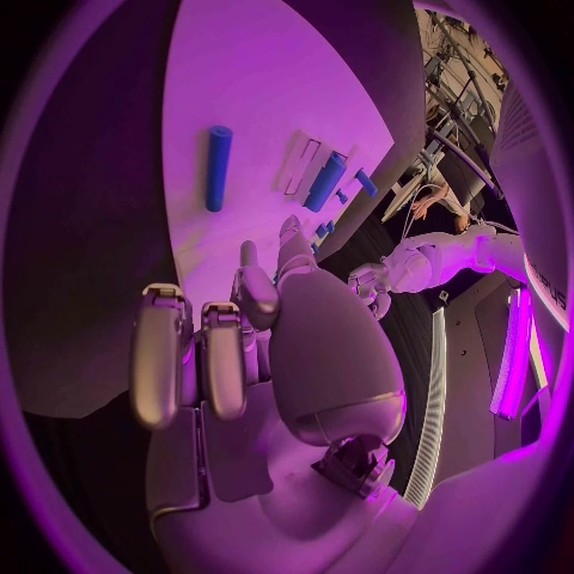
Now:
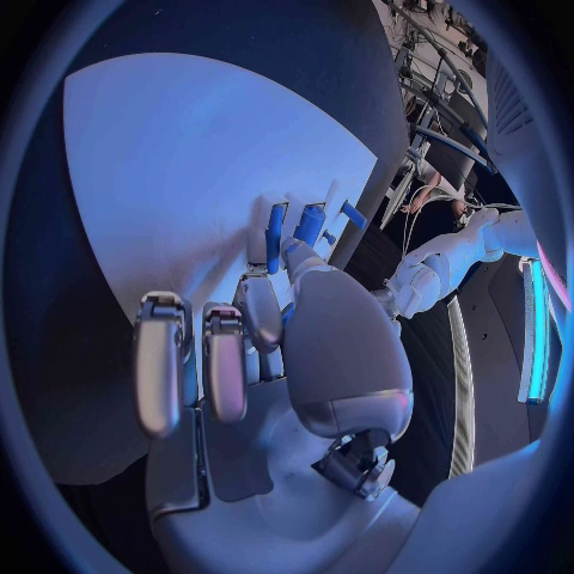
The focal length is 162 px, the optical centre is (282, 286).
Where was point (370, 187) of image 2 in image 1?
[382, 167]
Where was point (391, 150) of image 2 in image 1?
[407, 142]
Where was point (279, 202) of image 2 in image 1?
[314, 139]
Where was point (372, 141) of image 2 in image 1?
[392, 126]
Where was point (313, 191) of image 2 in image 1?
[339, 144]
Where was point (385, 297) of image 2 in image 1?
[381, 270]
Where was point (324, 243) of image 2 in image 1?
[336, 200]
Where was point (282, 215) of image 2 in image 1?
[313, 152]
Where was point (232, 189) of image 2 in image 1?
[282, 112]
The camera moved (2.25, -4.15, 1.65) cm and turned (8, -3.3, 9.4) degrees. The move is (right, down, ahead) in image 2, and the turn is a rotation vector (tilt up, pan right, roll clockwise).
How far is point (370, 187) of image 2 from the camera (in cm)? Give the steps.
In image 1: (382, 167)
Lens distortion: too large to triangulate
Estimated depth ≈ 32.2 cm
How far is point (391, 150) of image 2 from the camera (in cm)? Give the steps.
In image 1: (407, 142)
Lens distortion: too large to triangulate
Estimated depth ≈ 29.2 cm
